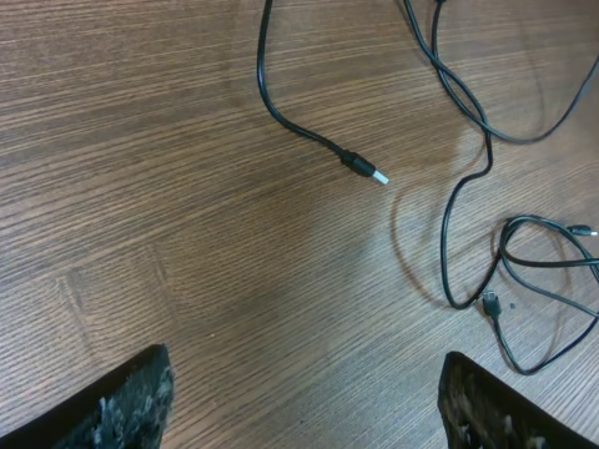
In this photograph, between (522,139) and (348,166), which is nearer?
(348,166)

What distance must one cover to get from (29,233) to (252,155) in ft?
0.344

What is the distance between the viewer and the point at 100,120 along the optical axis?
18.0 centimetres

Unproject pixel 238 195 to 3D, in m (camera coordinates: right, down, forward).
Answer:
(-0.031, -0.015, 0.208)

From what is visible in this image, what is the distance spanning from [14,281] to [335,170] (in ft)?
0.533

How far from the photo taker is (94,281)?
17.5 centimetres

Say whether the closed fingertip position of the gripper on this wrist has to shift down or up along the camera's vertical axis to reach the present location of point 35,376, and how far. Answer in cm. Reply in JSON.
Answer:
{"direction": "down", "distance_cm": 2.7}

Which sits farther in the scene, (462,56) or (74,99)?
(462,56)

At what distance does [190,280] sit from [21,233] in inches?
2.76

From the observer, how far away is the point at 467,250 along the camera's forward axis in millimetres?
287

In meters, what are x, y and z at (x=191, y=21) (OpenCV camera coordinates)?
(-0.053, -0.101, 0.201)

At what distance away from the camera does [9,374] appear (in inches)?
6.27

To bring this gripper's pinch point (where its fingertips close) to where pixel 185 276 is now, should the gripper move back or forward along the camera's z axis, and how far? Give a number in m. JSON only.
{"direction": "forward", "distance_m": 0.098}

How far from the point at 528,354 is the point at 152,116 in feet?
1.046

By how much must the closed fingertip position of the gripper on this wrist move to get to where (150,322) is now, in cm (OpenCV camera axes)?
(-6.9, 1.0, 8.9)

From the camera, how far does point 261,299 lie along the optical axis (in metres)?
0.210

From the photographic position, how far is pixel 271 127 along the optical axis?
8.61 inches

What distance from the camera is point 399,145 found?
0.858 feet

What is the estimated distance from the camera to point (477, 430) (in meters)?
0.075

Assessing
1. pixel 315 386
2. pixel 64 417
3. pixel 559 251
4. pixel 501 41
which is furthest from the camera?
pixel 559 251

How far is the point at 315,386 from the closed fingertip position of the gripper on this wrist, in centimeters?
13.8

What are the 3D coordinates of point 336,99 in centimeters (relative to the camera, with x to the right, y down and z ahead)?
(2.2, -7.4, 24.0)

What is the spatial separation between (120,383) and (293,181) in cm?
16.2

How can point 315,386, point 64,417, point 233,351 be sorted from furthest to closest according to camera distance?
point 315,386 > point 233,351 > point 64,417

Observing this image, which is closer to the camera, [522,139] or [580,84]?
[522,139]

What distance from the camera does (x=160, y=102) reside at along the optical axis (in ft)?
0.631

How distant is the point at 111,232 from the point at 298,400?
128 millimetres
